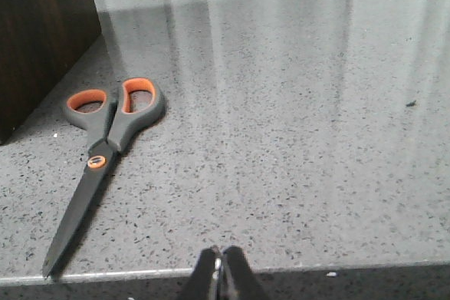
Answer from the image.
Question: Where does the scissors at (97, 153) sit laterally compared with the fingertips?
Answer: Left 7.8 centimeters

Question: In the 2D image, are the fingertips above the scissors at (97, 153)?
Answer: No

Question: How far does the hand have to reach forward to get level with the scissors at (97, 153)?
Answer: ~13.0 centimeters

